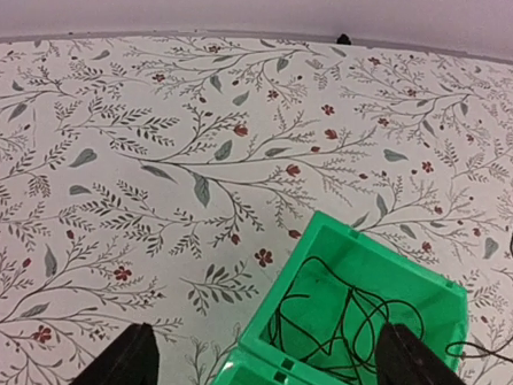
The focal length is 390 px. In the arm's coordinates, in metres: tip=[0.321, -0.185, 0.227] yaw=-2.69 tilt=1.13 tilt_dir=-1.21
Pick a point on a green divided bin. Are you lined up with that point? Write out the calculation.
Green divided bin: at (357, 260)
Going straight down, the gripper lands at: (220, 382)
Offset right in the picture ≈ 0.105 m
Offset up in the picture ≈ 0.098 m
Picture right, in the arm's axes = (cos(yaw), sin(yaw)) = (cos(-2.69), sin(-2.69)) = (-0.900, -0.436)
Picture up, in the arm's axes = (-sin(yaw), cos(yaw)) = (0.436, -0.900)
Move = offset right × picture right + offset up × picture up = 0.105 × (-0.900, -0.436) + 0.098 × (0.436, -0.900) = (-0.052, -0.134) m
Goal = tip + move = (0.321, -0.185) + (-0.052, -0.134) = (0.269, -0.319) m
Length of the move = √((-0.052)² + (-0.134)²) = 0.144 m
Lined up (within 0.02 m)? 0.144 ≥ 0.02, so no
